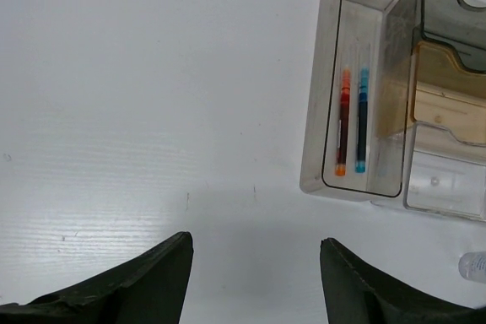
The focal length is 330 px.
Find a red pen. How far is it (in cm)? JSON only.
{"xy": [347, 76], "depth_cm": 35.0}
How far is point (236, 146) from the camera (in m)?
0.325
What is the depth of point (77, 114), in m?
0.293
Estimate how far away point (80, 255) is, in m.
0.286
